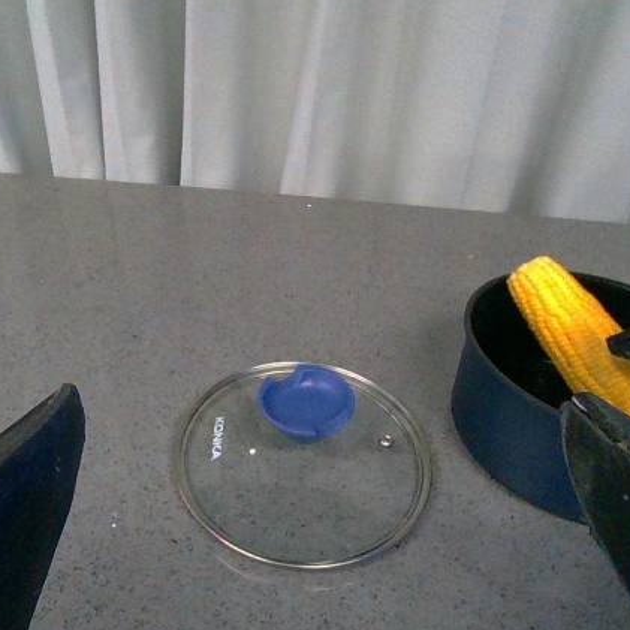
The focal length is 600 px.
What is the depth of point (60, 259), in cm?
62.2
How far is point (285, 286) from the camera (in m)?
0.580
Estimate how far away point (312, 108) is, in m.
0.687
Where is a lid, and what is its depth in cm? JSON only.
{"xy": [301, 466], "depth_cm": 39.2}
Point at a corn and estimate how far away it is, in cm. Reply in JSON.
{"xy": [567, 319], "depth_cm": 36.7}
